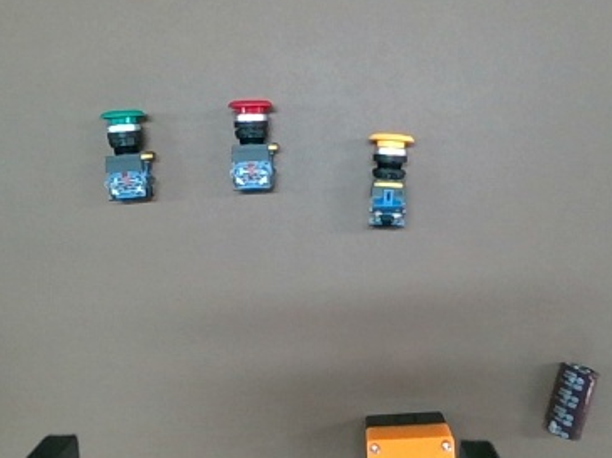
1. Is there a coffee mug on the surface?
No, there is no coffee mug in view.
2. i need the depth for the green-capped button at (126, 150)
Approx. 57.1 centimeters.
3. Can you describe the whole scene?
Three push buttons with green, red and yellow caps lie spread out on a plain grey surface. A dark cylinder with pale markings rests near the lower right corner. Parts of what looks like the gripper, including an orange block, show along the bottom edge.
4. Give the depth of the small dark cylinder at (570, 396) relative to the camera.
Approx. 56.1 centimeters.
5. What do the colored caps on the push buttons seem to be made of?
The caps seem to be made of plastic.
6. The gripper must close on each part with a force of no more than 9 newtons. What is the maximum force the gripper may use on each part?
The gripper may use at most 9 newtons.
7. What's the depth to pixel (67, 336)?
Approx. 61.1 centimeters.
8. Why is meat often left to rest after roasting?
Resting lets the juices settle back through the meat, so less is lost when it is cut.
